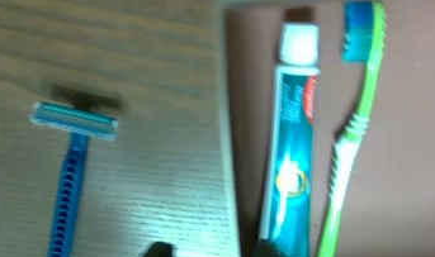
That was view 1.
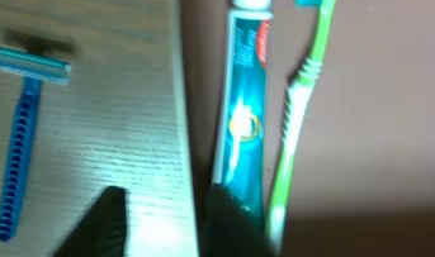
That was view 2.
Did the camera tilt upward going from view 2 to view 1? yes
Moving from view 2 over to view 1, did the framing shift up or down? up
